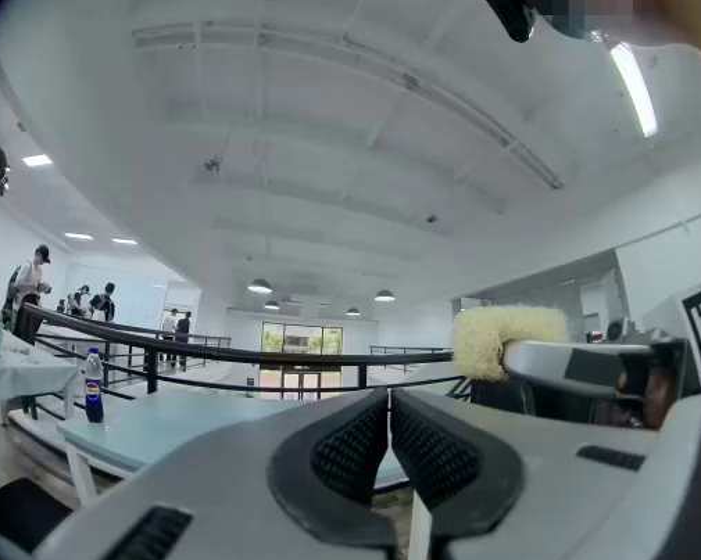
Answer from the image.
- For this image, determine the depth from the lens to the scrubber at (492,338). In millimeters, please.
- About 124 mm.
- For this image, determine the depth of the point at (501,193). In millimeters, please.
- About 3205 mm.
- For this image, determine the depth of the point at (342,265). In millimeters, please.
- About 6648 mm.
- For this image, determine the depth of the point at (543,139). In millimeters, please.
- About 1754 mm.
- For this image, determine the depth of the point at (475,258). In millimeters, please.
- About 4362 mm.
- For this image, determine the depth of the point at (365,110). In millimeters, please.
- About 2273 mm.
